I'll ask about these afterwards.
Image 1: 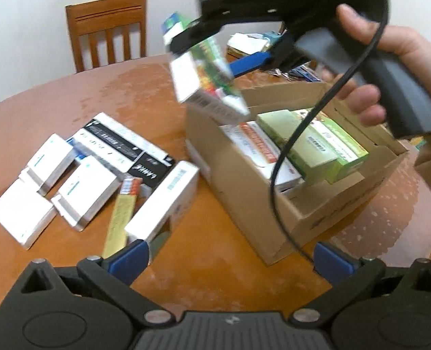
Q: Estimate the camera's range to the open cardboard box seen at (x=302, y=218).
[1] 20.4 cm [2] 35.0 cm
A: [1] 20.4 cm
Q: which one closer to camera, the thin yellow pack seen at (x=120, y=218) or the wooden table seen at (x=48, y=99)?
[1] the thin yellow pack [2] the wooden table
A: [1] the thin yellow pack
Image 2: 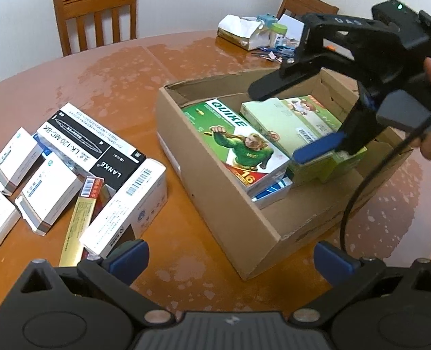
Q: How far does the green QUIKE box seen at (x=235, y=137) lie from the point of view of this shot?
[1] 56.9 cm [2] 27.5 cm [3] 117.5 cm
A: [2] 27.5 cm
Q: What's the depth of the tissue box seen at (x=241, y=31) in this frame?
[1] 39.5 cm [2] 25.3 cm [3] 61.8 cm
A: [3] 61.8 cm
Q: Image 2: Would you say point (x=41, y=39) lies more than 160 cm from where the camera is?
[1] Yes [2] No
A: [2] No
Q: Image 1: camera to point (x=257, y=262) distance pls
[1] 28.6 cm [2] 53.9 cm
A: [1] 28.6 cm
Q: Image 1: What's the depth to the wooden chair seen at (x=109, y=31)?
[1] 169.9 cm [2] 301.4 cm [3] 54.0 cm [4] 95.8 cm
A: [4] 95.8 cm
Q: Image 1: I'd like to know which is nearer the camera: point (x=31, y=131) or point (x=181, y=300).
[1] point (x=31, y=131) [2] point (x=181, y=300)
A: [2] point (x=181, y=300)
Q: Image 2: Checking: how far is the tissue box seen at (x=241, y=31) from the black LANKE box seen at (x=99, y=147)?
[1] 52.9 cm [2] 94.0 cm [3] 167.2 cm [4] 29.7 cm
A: [1] 52.9 cm
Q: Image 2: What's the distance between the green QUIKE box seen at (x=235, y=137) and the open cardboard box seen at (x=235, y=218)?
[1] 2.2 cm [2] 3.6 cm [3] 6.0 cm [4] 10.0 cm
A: [4] 10.0 cm
